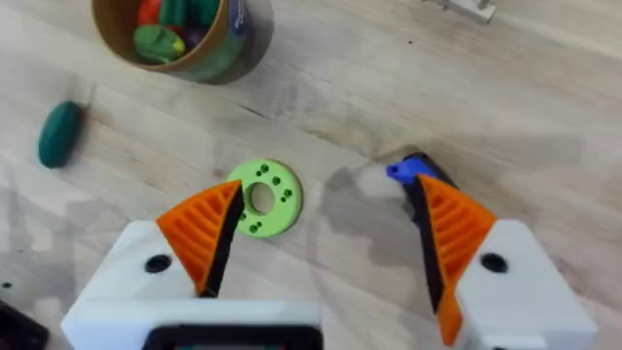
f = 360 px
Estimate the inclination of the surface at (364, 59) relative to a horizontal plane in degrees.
0°
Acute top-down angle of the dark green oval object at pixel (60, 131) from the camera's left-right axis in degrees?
68°
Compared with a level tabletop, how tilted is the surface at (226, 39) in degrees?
87°
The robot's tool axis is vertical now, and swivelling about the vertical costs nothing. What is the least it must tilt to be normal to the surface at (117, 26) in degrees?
77°
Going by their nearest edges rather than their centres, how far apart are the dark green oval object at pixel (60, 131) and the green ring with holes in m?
0.214 m
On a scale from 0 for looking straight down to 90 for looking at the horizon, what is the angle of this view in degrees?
12°
